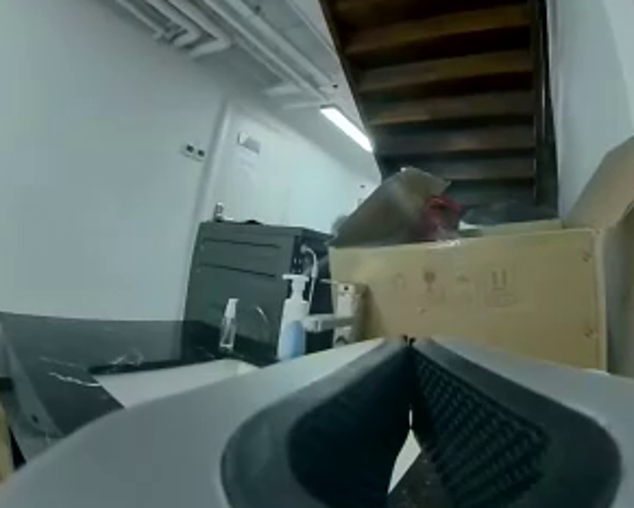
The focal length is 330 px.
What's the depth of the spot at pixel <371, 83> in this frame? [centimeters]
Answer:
194.6 cm
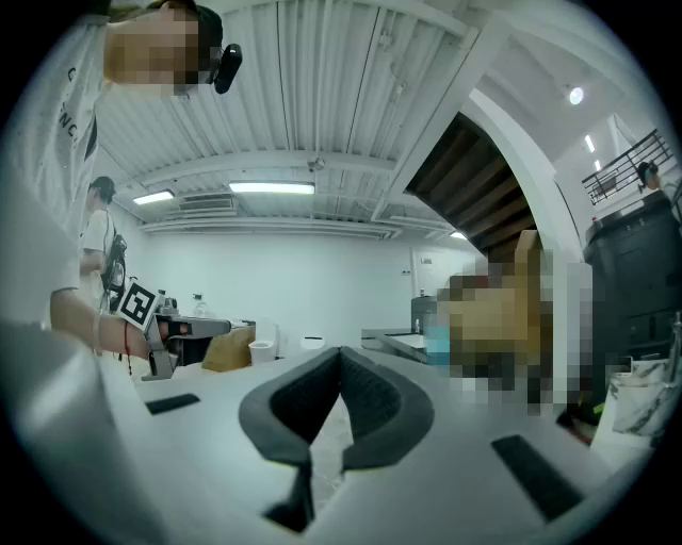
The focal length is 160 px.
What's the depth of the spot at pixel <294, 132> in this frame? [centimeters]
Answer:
145.9 cm
